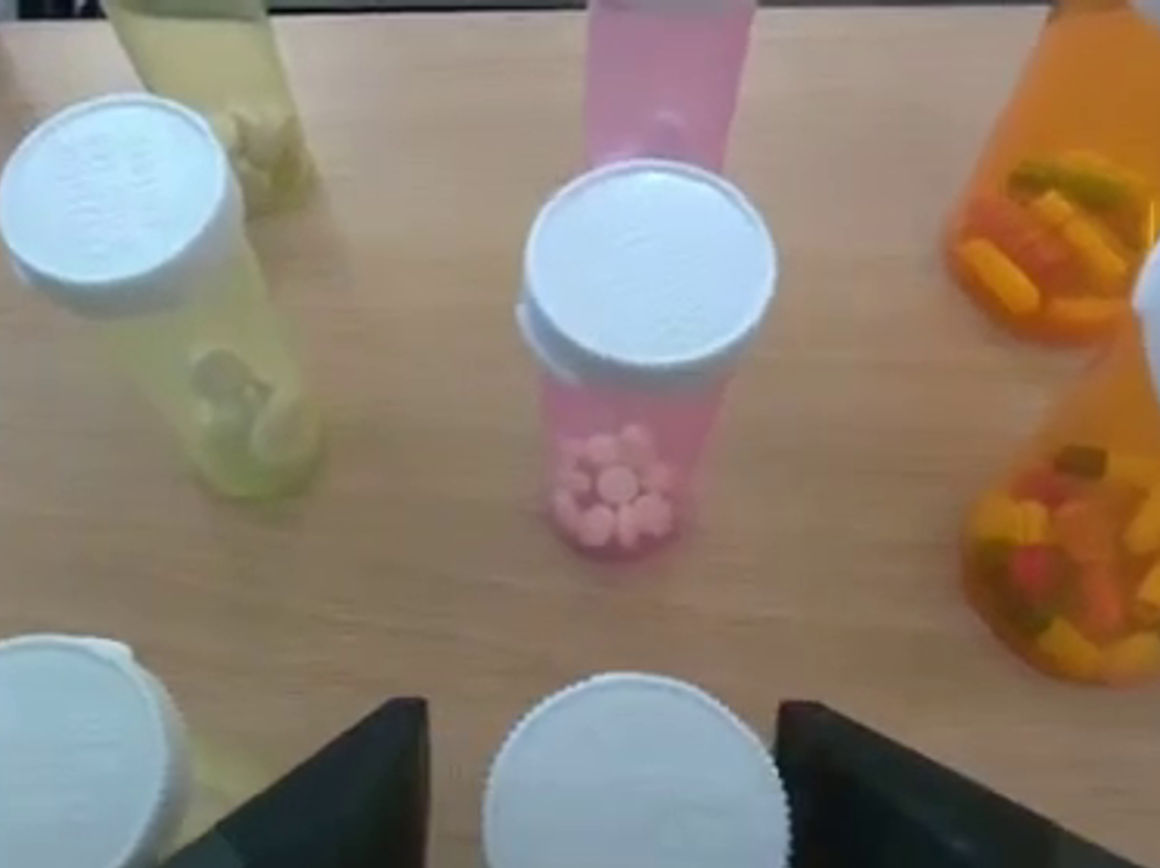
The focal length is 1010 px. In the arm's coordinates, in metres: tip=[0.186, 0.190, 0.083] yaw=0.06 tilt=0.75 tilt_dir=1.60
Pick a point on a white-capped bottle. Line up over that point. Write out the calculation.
White-capped bottle: at (634, 826)
Where the gripper would land: (607, 744)
Error right in the image ≈ -0.001 m
Error up in the image ≈ -0.012 m
Image right, in the arm's axes = (cos(yaw), sin(yaw)) = (cos(0.06), sin(0.06)) = (0.998, 0.060)
Image up, in the arm's axes = (-sin(yaw), cos(yaw)) = (-0.060, 0.998)
Move = error right × image right + error up × image up = -0.001 × (0.998, 0.060) + (-0.012) × (-0.060, 0.998) = (0.000, -0.012) m
Target = tip + move = (0.186, 0.190) + (0.000, -0.012) = (0.186, 0.178) m
Length of the move = √(0.000² + (-0.012)²) = 0.012 m
Lined up already (within 0.02 m)? 0.012 < 0.02, so yes
